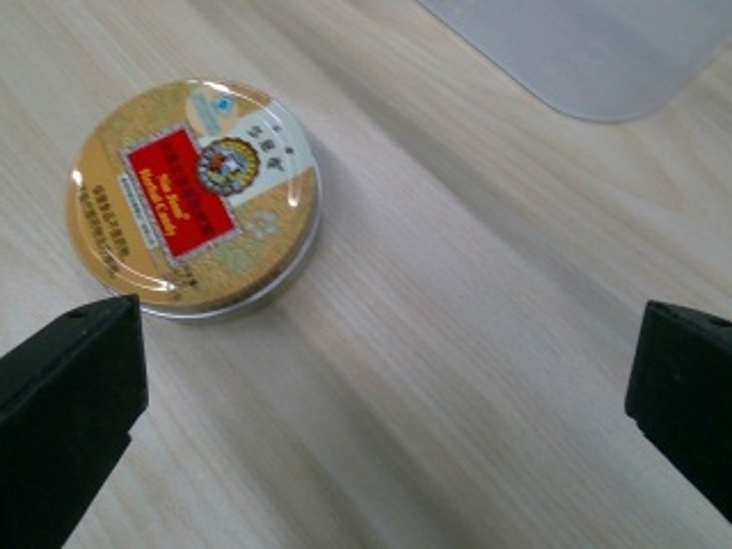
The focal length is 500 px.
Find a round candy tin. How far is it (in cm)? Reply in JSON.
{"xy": [193, 195], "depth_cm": 13.5}
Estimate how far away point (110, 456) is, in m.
0.076
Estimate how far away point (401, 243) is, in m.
0.153
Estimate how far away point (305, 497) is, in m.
0.131
